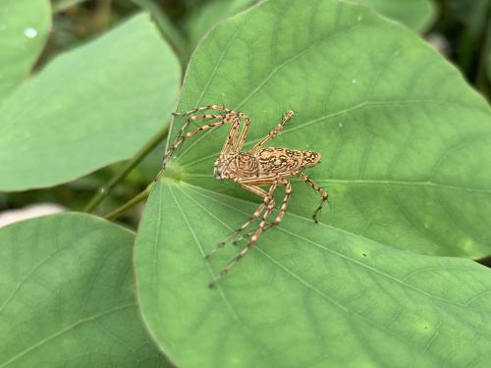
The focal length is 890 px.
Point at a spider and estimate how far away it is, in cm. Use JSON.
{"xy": [249, 170], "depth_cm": 10.9}
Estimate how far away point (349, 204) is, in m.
0.102
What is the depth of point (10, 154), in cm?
10.5
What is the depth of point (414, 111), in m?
0.106
